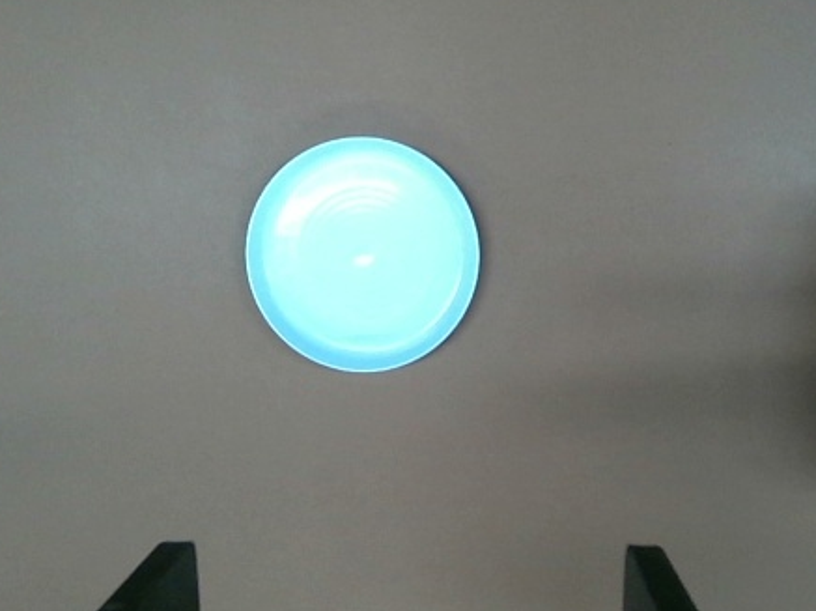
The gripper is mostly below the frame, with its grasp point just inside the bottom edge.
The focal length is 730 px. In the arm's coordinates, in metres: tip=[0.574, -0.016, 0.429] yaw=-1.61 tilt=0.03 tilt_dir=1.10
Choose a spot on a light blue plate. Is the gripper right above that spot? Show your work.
Light blue plate: at (361, 253)
Spot straight below the gripper: (457, 348)
Error right in the image: about -0.076 m
Error up in the image: about 0.078 m
Image right, in the arm's axes = (cos(yaw), sin(yaw)) = (cos(-1.61), sin(-1.61)) = (-0.039, -0.999)
Image up, in the arm's axes = (-sin(yaw), cos(yaw)) = (0.999, -0.039)
Move = error right * image right + error up * image up = -0.076 * (-0.039, -0.999) + 0.078 * (0.999, -0.039) = (0.081, 0.073) m
Target = tip + move = (0.574, -0.016) + (0.081, 0.073) = (0.655, 0.057) m
Distance to move = sqrt(0.081^2 + 0.073^2) = 0.109 m
Lined up (within 0.02 m)? 0.109 >= 0.02, so no
